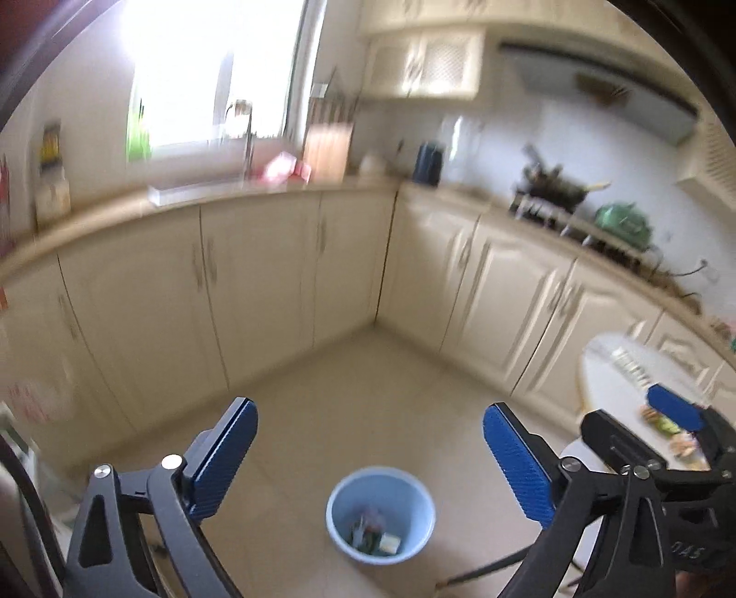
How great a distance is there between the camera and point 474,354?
1168 millimetres

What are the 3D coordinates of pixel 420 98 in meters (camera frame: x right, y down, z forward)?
(0.284, -1.235, 1.263)

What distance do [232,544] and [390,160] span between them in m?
2.043

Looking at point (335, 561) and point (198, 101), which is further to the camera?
point (198, 101)

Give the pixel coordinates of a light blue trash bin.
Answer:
(381, 514)

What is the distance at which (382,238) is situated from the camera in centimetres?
121.1

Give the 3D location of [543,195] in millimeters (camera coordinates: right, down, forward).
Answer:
(676, -483, 909)

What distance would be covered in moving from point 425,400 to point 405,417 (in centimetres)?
14.0

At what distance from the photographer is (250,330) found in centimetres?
90.6

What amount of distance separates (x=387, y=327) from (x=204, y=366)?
959 millimetres

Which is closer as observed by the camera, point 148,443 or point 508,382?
point 148,443

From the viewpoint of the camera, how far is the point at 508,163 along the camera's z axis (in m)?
1.227

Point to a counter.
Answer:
[258,188]

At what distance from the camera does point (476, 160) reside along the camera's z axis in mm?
1336

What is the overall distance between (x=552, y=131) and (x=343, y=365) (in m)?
1.559

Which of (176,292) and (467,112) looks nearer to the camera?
(176,292)

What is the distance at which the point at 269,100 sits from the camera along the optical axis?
1078 mm

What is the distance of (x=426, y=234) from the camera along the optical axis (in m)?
1.136

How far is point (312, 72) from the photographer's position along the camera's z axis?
1034 mm
